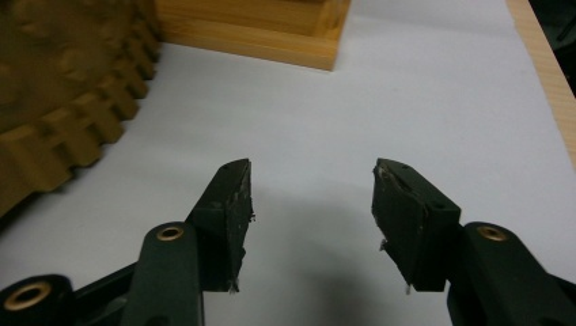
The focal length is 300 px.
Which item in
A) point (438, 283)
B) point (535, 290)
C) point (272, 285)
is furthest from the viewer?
point (272, 285)

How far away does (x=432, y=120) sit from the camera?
17.0 cm

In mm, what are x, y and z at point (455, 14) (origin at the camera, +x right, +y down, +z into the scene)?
(140, -123, 243)

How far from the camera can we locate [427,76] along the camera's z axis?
19.4 cm

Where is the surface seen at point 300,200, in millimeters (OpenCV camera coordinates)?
(6, 18, 138)

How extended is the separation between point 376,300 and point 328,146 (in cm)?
7.8

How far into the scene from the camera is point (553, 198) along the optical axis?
0.461 feet

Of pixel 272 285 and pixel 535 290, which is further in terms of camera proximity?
pixel 272 285

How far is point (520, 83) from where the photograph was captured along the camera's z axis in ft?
0.630

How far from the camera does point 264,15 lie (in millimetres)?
227

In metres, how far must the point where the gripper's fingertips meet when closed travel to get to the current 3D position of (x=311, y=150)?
0.046

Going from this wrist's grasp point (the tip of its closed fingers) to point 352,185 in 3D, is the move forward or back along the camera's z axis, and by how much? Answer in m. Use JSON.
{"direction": "forward", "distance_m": 0.031}

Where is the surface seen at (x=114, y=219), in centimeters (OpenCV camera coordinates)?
(-7.7, 2.5, 13.1)

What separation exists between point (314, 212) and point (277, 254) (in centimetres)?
2.5

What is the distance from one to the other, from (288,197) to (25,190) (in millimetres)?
110

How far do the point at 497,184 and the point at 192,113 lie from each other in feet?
0.543

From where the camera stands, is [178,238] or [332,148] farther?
[332,148]

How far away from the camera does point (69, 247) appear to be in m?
0.122

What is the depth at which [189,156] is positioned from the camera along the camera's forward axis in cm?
15.2

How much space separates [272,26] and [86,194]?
16.4 cm

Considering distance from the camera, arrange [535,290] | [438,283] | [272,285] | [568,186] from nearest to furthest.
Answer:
1. [535,290]
2. [438,283]
3. [272,285]
4. [568,186]

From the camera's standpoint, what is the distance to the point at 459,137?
0.163 m

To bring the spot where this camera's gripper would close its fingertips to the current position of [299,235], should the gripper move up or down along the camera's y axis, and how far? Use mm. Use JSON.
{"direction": "down", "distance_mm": 25}

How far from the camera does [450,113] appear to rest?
0.174 m

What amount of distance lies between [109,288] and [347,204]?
10.0 centimetres

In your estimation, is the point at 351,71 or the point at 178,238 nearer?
the point at 178,238

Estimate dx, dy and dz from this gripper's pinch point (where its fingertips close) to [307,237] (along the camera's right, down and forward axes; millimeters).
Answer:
(0, 26, 15)
